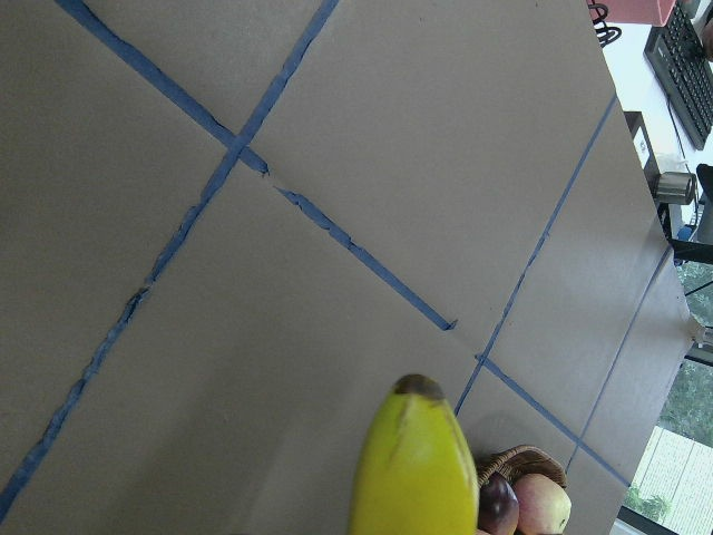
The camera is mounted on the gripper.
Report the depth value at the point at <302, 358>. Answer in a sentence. Seen from the camera, the point at <302, 358> lies at a depth of 16.5 inches.
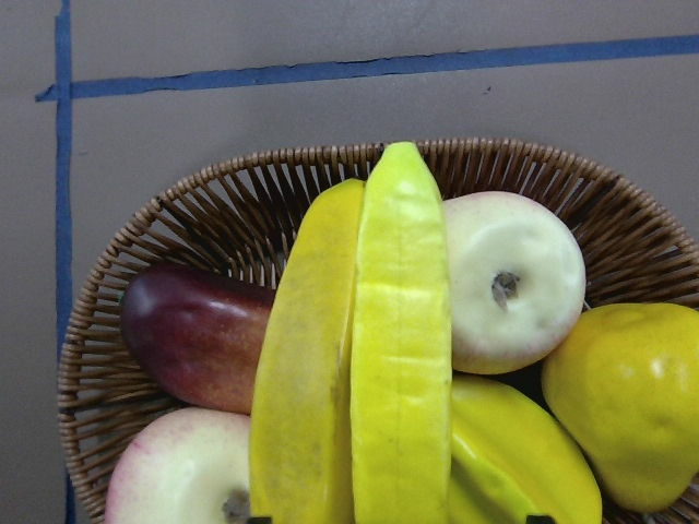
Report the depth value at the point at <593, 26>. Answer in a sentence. Seen from the camera, the point at <593, 26> lies at a depth of 10.7 inches.
